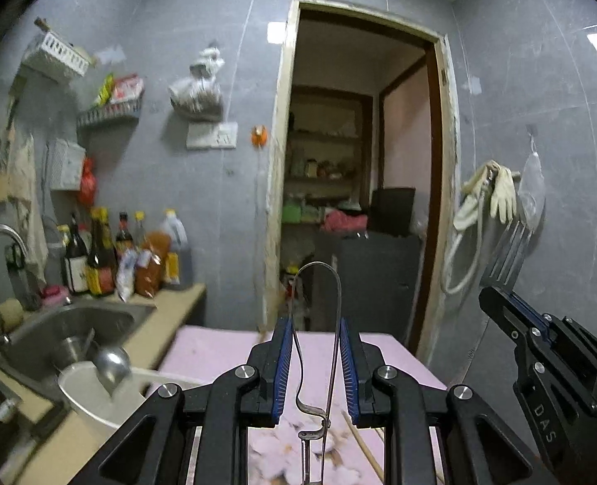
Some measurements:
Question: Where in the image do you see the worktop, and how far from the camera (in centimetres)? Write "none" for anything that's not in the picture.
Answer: <162, 311>, 58cm

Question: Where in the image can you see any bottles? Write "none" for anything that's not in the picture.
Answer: <100, 254>

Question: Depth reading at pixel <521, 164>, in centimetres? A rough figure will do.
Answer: 62cm

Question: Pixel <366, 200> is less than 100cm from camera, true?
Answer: no

